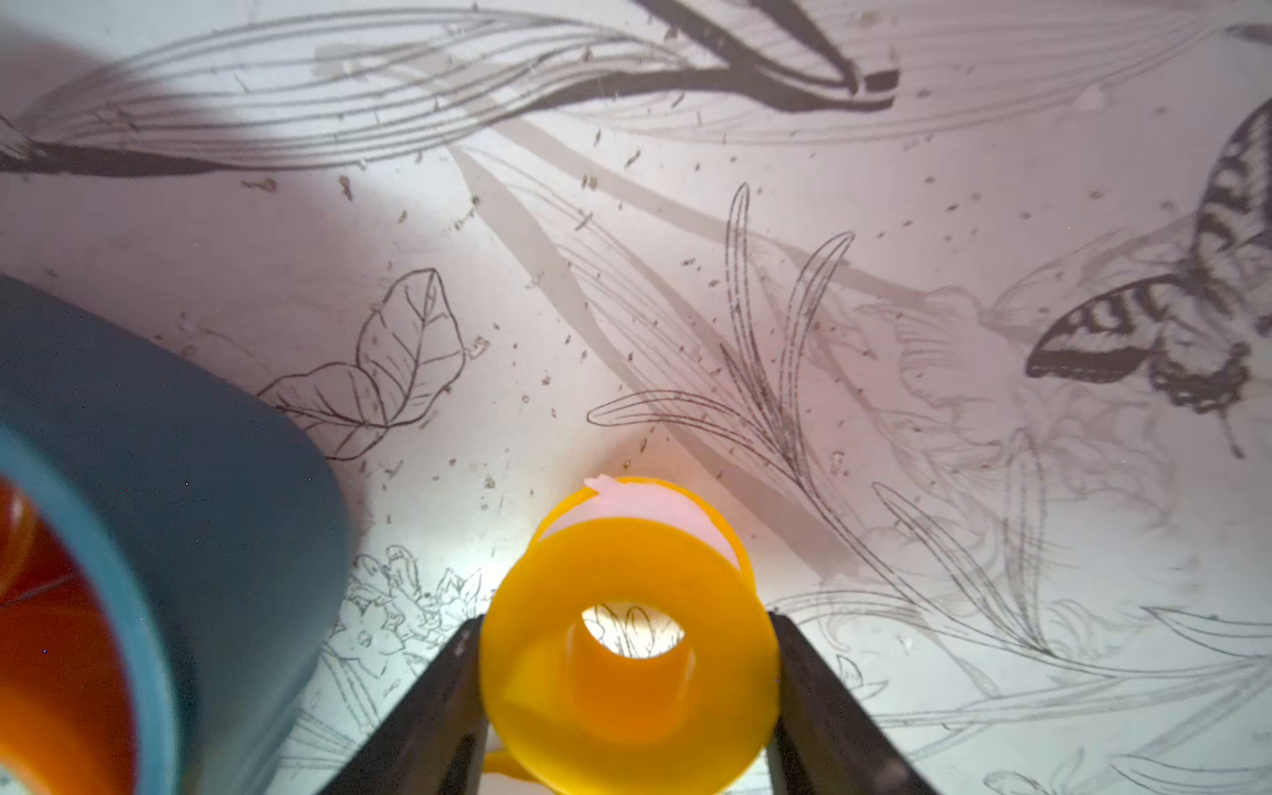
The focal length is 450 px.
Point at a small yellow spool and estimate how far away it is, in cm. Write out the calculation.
Position in the image: (691, 705)
Endpoints: (481, 636), (774, 636)
Size in the image = 774 - 481 = 293 px
Real size: about 5.3 cm
Distance from the camera = focal length * real size / size in the image = 450 * 5.3 / 293 = 8.1 cm
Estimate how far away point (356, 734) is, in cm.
13.2
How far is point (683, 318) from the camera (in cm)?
12.2
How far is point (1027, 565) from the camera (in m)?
0.128
